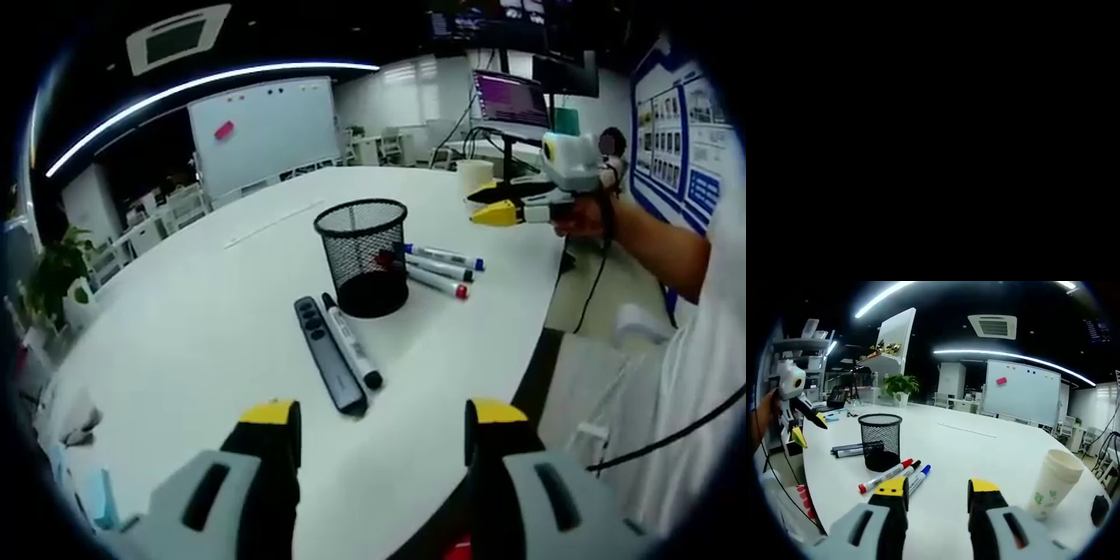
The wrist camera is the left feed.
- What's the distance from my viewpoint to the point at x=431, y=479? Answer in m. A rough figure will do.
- about 0.12 m
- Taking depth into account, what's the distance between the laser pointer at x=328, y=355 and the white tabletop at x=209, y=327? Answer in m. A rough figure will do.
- about 0.20 m
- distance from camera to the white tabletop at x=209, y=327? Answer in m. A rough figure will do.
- about 0.27 m
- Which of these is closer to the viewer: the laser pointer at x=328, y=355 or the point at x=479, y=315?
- the laser pointer at x=328, y=355
